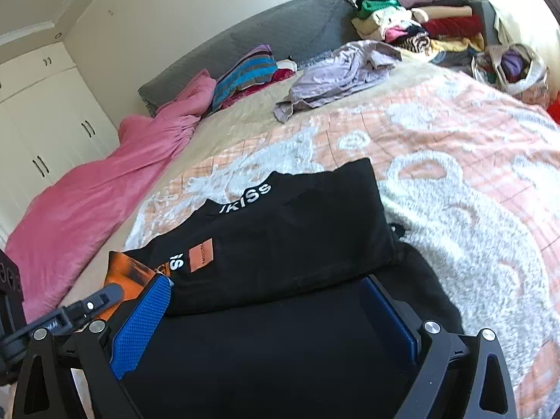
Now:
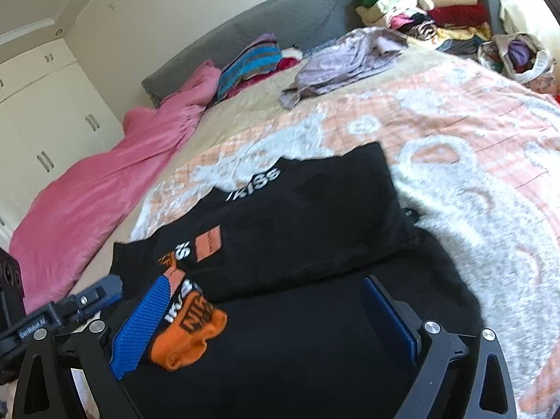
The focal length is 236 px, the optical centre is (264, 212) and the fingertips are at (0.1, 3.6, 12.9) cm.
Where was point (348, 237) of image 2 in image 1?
[336, 251]
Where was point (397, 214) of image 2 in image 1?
[383, 229]
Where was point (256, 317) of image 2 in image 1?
[249, 326]
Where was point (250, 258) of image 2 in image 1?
[242, 270]
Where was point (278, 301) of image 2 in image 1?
[269, 311]
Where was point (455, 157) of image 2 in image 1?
[442, 173]
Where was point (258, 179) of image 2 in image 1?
[250, 193]
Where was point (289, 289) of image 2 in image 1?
[280, 300]
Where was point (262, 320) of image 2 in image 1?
[255, 328]
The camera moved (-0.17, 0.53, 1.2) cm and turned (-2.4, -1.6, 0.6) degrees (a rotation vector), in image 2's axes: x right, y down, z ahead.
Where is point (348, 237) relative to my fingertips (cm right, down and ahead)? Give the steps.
Match in image 1: (336, 251)
Lens distortion: small
Corrected for the turn = (336, 251) rotated by (2.4, 1.6, -0.6) degrees = (343, 240)
Shift in x = 343 - 348 = -5 px, too small to triangulate
Depth by eye ~ 20.7 cm
Right of the camera ~ 7.8 cm
Down from the camera ~ 2.3 cm
From the fingertips = (right, down, depth) - fingertips = (7.8, 2.3, 20.7) - (0.1, 3.6, 12.9) = (7.7, -1.3, 7.8) cm
Would closing now pinch that exact spot? no
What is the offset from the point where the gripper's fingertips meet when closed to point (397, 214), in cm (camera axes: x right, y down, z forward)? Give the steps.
Match in image 1: (383, 229)
Lens distortion: too large to triangulate
Depth by eye ~ 18.6 cm
Right of the camera ~ 11.9 cm
Down from the camera ~ 0.2 cm
From the fingertips = (right, down, depth) - fingertips = (11.9, 0.2, 18.6) - (0.1, 3.6, 12.9) = (11.8, -3.4, 5.7) cm
Would closing now pinch that exact spot? no
